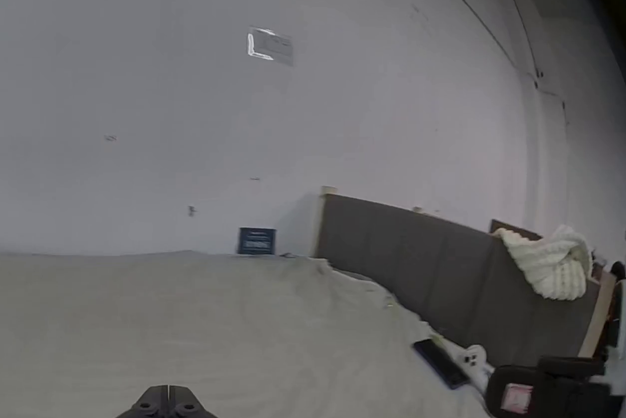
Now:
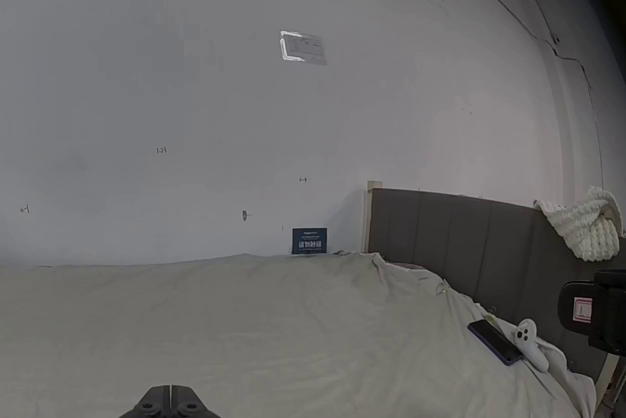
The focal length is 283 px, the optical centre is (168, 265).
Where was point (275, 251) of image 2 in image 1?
[220, 250]
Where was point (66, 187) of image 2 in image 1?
[10, 171]
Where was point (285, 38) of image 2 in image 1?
[254, 33]
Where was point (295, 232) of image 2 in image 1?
[243, 231]
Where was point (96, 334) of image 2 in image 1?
[24, 336]
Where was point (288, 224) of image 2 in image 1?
[236, 223]
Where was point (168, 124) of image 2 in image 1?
[121, 112]
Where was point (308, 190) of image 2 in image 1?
[259, 190]
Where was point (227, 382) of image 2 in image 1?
hidden
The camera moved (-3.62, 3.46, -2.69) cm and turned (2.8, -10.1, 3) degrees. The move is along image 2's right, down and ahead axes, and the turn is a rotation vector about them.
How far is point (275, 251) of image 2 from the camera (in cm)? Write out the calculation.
Same point in image 1: (220, 250)
Lens distortion: small
With the camera's turn undone = (220, 250) rotated by (-2.8, 10.1, -3) degrees = (273, 259)
Shift in y = 259 − 251 = 8 px, too small to triangulate
Estimated depth ≈ 118.5 cm
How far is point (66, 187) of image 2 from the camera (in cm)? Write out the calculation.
Same point in image 1: (10, 171)
Lens distortion: too large to triangulate
Estimated depth ≈ 114.6 cm
